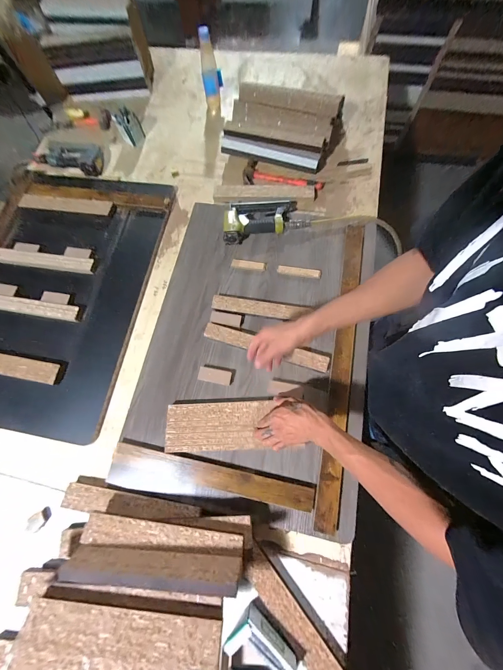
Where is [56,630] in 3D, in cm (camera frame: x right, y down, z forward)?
(-29.0, 44.1, 37.3)

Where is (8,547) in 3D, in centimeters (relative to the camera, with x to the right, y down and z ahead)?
(-51.7, 45.1, 53.1)

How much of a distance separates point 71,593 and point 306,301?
730mm

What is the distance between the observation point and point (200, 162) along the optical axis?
33.75 inches

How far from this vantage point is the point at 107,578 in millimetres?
417

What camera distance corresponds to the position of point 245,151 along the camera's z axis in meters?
0.810

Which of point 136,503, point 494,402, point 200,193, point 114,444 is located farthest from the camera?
point 200,193

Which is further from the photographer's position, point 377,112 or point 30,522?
point 377,112

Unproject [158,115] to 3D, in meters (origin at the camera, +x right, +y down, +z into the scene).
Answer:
(-0.363, -0.852, 0.970)

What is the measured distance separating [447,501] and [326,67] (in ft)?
4.815

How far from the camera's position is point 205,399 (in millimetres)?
599

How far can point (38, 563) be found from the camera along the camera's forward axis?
20.03 inches

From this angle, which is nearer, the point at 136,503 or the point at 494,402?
the point at 494,402

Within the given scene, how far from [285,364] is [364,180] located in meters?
0.657

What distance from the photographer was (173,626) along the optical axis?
1.214 ft

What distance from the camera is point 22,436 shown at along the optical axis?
60.8cm

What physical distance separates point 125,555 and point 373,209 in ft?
3.340

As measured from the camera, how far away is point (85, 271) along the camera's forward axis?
719mm

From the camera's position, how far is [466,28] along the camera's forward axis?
131.3 centimetres

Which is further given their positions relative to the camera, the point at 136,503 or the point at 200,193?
the point at 200,193

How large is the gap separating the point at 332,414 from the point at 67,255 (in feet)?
2.779

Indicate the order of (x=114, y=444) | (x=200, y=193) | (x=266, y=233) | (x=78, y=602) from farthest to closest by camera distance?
(x=200, y=193) → (x=266, y=233) → (x=114, y=444) → (x=78, y=602)

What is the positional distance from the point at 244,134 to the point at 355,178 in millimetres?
377
